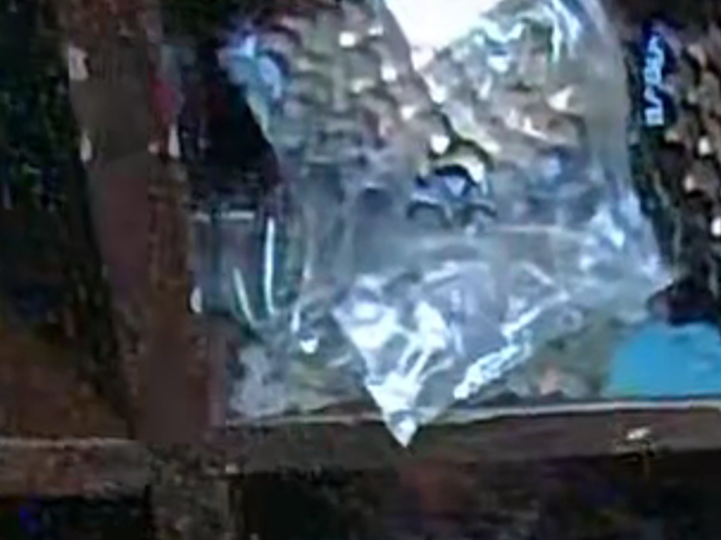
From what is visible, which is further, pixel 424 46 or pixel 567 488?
pixel 567 488

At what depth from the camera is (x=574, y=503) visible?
0.524 meters

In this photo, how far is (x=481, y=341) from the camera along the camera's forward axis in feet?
1.194

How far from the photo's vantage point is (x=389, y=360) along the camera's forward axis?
358mm

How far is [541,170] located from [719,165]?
0.135 feet

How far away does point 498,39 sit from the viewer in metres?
0.353

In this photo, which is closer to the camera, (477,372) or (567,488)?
(477,372)

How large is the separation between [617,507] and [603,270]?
0.557 feet

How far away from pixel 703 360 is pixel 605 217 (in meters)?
0.043

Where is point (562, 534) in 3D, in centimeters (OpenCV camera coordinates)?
(6.7, 8.7, 52.6)

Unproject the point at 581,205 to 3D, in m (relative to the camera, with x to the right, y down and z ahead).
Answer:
(0.052, -0.015, 0.374)

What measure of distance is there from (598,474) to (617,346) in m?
0.149

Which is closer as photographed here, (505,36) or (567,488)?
(505,36)

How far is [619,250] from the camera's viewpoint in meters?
0.376

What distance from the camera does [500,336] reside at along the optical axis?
1.198 ft

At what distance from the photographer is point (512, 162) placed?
14.61 inches

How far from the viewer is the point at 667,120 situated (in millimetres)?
375

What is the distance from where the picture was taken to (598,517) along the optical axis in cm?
52.4

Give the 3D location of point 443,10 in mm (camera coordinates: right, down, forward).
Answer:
(18, -56, 353)

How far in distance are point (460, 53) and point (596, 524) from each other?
8.72 inches

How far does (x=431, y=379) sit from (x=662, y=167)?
0.075 m
